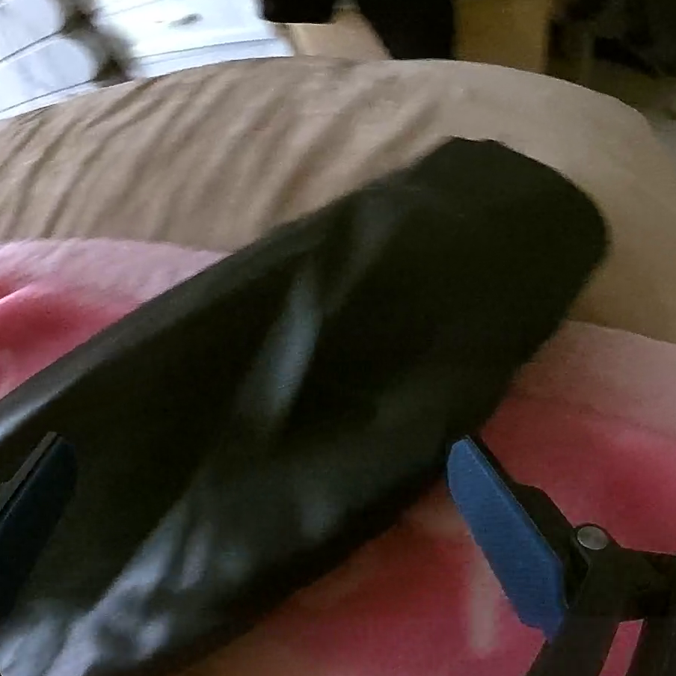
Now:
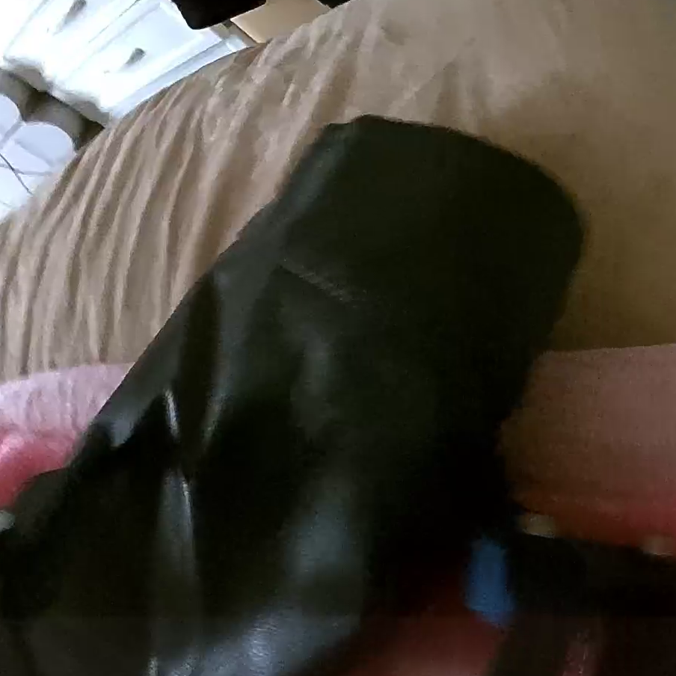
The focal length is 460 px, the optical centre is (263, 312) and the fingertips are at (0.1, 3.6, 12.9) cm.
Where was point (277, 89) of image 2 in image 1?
[374, 98]
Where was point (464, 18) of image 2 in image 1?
[527, 108]
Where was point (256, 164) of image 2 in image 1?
[348, 142]
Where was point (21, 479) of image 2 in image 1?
[33, 326]
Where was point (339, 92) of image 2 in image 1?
[426, 120]
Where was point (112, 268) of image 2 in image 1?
[187, 175]
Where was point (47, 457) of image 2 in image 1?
[73, 311]
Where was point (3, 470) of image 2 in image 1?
[8, 316]
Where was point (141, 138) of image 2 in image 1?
[237, 86]
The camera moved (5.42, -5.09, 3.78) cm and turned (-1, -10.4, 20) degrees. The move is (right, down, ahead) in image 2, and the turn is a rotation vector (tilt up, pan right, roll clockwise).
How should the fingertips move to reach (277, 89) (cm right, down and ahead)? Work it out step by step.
In image 1: (374, 98)
Lens distortion: significant, but it mostly cancels in the depth
Corrected for the turn = (374, 98) rotated by (1, 10.4, -20) degrees = (379, 36)
Shift in x = 379 - 277 = 102 px
Pixels from centre = 379 - 263 = 116 px
Depth = (focal length * move right - pixels from centre * move ahead) / shift = (460 * 5.42 - 116 * 3.78) / 102 = (2493.2 - 438.48) / 102 = 2054.72 / 102 = 20.1 cm
Right of the camera ~ 0.7 cm
Down from the camera ~ -10.6 cm
From the fingertips = (right, down, depth) - fingertips = (0.7, -10.6, 20.1) - (0.1, 3.6, 12.9) = (0.6, -14.2, 7.2) cm
Between the fingers? no
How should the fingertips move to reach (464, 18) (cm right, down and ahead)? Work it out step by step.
In image 1: (527, 108)
Lens distortion: too large to triangulate
Estimated depth ~ 14.4 cm
Right of the camera ~ 8.1 cm
Down from the camera ~ -11.8 cm
From the fingertips = (right, down, depth) - fingertips = (8.1, -11.8, 14.4) - (0.1, 3.6, 12.9) = (8.0, -15.4, 1.5) cm
Between the fingers? no
